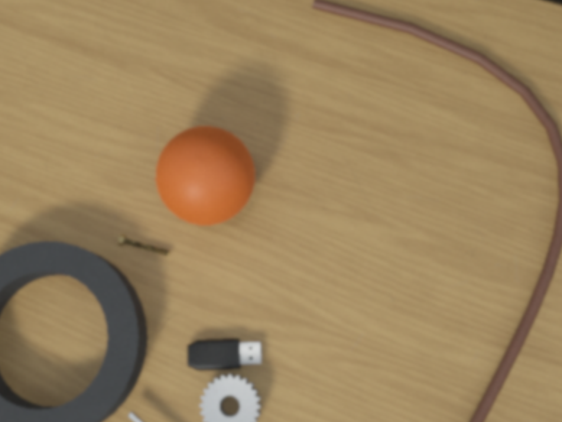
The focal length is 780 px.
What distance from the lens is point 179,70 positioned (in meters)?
0.482

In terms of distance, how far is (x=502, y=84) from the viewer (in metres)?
0.469

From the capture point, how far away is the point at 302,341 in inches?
17.69

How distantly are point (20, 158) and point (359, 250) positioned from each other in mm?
217

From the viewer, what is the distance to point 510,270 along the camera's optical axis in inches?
17.74

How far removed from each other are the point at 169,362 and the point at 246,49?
0.196 meters

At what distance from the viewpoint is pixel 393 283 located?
0.453m

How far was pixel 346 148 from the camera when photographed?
1.534ft

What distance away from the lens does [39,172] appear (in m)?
0.475

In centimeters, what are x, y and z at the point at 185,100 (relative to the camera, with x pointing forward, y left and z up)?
(47.8, 5.9, 6.9)

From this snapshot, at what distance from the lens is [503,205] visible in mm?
457

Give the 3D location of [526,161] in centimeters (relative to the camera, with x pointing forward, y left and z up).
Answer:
(46.1, -14.3, 2.9)

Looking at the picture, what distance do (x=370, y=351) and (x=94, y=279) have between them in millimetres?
161

